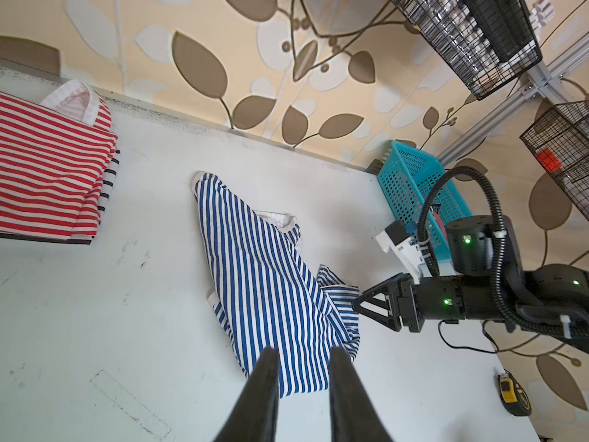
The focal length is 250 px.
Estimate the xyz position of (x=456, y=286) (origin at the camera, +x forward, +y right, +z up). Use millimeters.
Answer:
(316, 214, -80)

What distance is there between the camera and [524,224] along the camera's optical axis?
2.085 ft

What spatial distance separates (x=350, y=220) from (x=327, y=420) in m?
0.364

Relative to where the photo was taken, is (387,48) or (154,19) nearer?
(154,19)

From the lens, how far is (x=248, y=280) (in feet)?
1.177

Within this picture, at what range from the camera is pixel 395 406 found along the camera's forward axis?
0.393 metres

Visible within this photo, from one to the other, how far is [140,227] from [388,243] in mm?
352

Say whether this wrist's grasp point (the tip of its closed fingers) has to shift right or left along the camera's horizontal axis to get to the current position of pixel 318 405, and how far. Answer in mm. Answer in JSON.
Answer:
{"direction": "right", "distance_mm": 30}

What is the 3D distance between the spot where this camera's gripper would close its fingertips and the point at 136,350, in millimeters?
263

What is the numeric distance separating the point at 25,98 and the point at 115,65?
0.126 meters

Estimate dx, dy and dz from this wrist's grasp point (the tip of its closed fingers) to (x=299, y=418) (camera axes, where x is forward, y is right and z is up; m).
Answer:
(0.223, 0.003, -0.187)

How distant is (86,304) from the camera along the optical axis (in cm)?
27.3

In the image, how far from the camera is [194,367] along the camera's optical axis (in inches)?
11.44

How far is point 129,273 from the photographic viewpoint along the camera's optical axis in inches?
12.04

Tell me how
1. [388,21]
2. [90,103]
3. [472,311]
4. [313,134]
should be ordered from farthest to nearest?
[313,134] > [388,21] > [90,103] > [472,311]

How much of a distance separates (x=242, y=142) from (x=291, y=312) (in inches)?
13.29

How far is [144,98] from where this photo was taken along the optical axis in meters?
0.461

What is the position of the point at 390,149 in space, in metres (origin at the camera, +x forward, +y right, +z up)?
(0.732, 0.293, 0.202)

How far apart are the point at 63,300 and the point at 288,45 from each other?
1.525 ft

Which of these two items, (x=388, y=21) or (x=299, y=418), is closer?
(x=299, y=418)

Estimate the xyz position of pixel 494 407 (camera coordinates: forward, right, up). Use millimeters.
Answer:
(510, 430, -375)

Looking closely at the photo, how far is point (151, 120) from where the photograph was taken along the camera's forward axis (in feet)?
1.417

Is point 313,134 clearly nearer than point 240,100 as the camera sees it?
No

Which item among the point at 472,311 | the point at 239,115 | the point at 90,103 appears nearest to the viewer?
the point at 472,311

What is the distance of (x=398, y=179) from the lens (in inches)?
26.31

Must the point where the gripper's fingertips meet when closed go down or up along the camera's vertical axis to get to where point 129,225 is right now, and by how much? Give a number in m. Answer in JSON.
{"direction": "up", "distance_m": 0.046}

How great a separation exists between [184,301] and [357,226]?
39.7 centimetres
